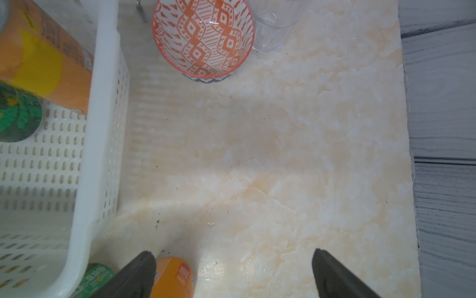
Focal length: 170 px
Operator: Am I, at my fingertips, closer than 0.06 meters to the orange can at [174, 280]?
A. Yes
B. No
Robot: B. No
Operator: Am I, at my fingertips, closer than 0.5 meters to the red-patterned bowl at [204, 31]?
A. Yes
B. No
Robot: A. Yes
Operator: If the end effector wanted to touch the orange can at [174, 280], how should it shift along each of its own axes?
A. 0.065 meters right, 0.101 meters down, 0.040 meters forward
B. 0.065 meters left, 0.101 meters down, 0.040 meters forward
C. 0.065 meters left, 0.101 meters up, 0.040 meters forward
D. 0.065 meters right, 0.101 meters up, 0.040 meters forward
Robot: B. 0.065 meters left, 0.101 meters down, 0.040 meters forward
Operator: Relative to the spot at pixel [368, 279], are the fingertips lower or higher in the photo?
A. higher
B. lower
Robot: A. higher
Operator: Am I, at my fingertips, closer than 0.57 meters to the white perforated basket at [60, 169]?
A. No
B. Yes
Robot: B. Yes
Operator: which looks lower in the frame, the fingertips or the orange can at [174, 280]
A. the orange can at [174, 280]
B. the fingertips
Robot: A. the orange can at [174, 280]
